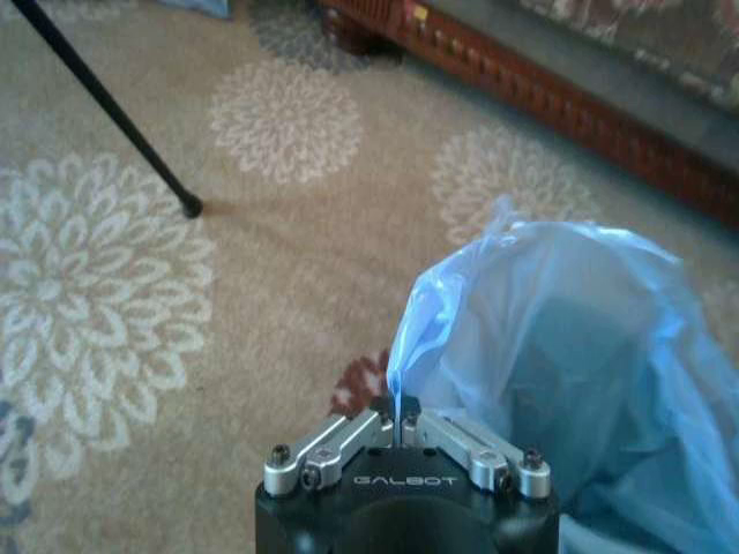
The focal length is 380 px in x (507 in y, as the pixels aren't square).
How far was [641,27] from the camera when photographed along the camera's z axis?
656 mm

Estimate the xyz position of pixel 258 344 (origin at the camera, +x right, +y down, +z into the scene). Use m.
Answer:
(-0.172, 0.071, 0.559)

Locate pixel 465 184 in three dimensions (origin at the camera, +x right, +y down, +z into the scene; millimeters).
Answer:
(207, -162, 844)

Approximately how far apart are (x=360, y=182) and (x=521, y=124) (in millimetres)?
509

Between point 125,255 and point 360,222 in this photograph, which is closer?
point 125,255

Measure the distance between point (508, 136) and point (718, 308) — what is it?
54.8 centimetres

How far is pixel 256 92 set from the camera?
0.831 m

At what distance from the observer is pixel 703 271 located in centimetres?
87.7

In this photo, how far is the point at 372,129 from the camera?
0.859 metres

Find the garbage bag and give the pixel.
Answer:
(554, 371)

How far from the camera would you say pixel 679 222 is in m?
0.946

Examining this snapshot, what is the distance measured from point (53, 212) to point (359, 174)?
1.695 ft

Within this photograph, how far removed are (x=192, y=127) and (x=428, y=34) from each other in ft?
1.763

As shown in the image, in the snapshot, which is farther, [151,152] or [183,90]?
[183,90]

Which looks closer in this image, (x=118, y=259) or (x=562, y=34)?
(x=118, y=259)

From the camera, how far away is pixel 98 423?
1.511ft

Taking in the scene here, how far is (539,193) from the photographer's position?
2.908 ft

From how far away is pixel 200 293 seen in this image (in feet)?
1.886
